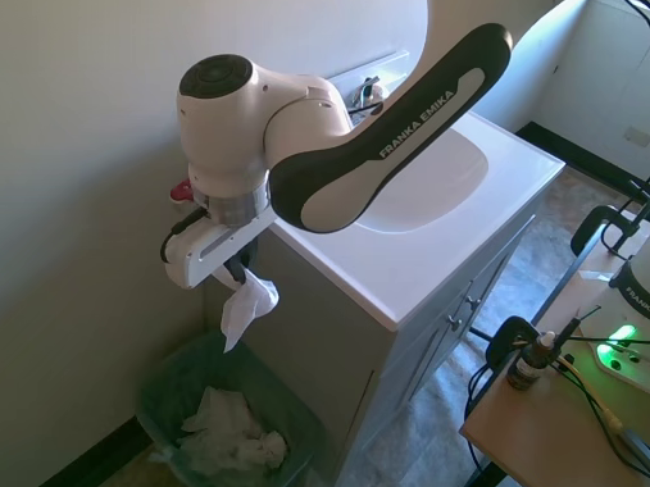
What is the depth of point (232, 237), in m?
0.627
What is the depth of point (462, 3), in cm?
42.8
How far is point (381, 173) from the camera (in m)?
0.469
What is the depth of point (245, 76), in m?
0.477
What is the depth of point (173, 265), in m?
0.584
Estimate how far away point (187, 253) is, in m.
0.570
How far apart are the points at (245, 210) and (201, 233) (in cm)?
5.7
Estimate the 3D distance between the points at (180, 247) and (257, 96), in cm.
19.7
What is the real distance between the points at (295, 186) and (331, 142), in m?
0.052
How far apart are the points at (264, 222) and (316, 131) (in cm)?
22.0
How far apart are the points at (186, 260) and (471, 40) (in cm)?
37.6
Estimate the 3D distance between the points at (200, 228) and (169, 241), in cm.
3.8
